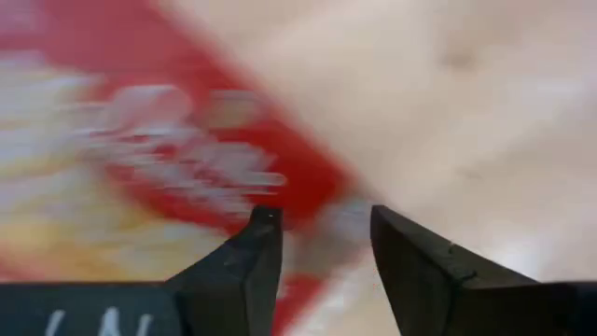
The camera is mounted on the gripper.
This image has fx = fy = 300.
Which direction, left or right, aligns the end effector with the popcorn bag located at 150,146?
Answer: left
